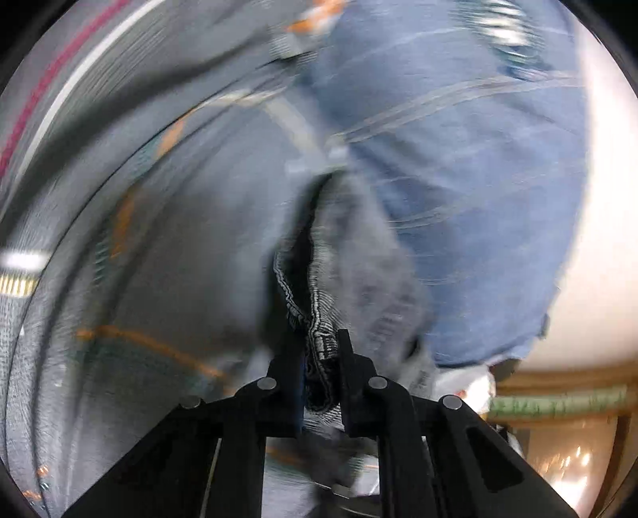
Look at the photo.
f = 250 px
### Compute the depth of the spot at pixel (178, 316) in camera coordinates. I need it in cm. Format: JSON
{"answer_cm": 9.8}

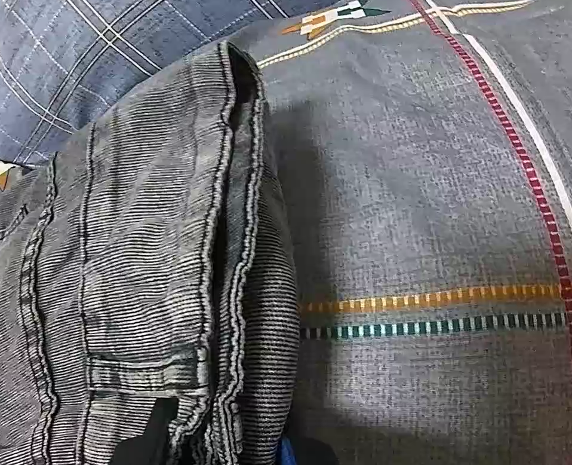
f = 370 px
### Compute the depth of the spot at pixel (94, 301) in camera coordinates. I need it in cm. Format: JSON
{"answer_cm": 12.1}

